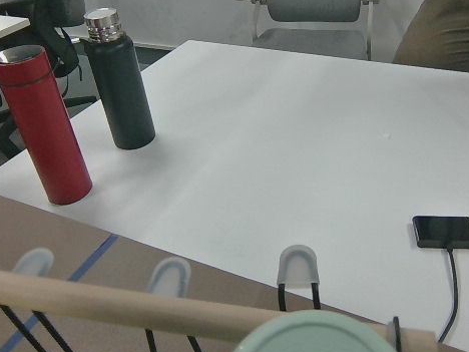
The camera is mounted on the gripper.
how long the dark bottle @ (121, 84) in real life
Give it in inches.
Roughly 9.2 inches at its longest.
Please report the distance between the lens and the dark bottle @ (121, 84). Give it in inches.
The depth is 28.9 inches.
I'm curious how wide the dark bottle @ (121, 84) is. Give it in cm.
The dark bottle @ (121, 84): about 6.7 centimetres.
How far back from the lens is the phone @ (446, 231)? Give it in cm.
57.8 centimetres from the camera.
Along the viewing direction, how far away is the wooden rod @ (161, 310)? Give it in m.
Its depth is about 0.204 metres.
